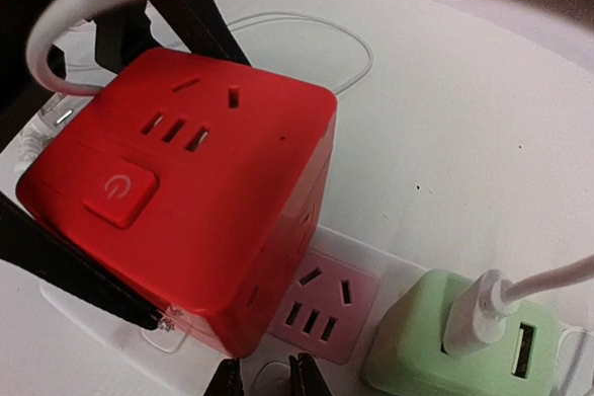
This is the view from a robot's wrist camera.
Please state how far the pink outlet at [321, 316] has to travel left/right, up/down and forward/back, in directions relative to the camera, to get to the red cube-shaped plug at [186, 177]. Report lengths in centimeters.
left 3.2 cm / up 4.2 cm / back 4.3 cm
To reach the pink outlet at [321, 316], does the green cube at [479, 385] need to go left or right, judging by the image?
left
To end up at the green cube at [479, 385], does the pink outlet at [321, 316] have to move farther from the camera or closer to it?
closer
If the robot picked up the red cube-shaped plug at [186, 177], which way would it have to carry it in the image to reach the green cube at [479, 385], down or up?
down
